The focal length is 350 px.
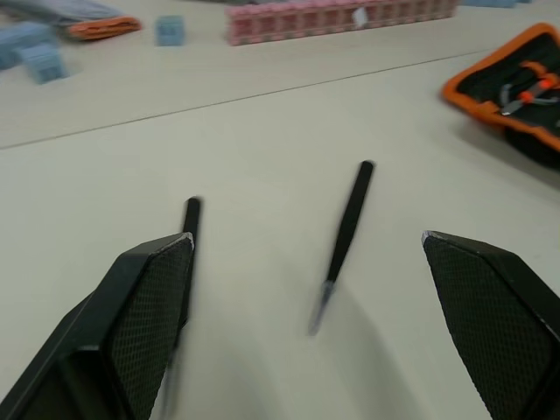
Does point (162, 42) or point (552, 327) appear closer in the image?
point (552, 327)

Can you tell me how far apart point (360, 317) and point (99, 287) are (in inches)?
4.34

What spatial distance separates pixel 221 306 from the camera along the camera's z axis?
0.490ft

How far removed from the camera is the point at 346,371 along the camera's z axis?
0.427 ft

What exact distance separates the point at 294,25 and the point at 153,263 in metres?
0.361

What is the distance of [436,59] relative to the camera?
0.328 meters

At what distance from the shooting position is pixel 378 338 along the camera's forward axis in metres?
0.139

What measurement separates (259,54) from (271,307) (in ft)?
0.913

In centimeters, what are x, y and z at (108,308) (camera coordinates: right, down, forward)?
(-3.0, 1.8, 6.0)

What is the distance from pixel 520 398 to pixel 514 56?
1.008 feet

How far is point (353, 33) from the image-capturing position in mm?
383

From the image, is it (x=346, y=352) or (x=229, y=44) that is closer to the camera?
(x=346, y=352)

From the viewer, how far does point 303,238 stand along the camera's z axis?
17.6cm

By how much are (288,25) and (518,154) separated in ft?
0.846

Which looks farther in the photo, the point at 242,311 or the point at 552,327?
the point at 242,311

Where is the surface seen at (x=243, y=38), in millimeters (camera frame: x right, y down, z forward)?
(-37, -177, 355)

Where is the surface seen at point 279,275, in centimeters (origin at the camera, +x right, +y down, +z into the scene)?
(0.0, 3.1, 16.1)

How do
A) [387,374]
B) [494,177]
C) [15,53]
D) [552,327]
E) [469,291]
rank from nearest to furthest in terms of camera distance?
[552,327], [469,291], [387,374], [494,177], [15,53]

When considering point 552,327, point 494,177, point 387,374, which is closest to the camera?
point 552,327

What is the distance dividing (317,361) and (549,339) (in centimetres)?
9.0

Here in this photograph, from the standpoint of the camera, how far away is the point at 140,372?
0.218ft

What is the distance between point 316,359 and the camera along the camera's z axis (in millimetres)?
134

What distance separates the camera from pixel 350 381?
0.419 feet
